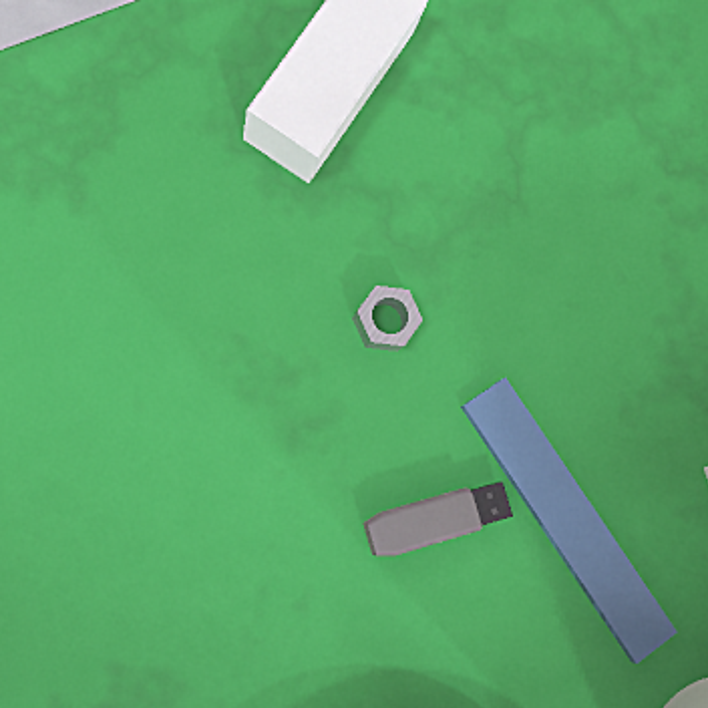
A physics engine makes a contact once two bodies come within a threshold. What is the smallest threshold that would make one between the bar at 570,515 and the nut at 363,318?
around 2.9 centimetres
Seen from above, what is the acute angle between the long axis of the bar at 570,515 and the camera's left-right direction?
around 56 deg
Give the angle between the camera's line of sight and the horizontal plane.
around 75 deg
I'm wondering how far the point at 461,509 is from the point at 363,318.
around 7.0 centimetres
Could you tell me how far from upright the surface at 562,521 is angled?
around 90 deg
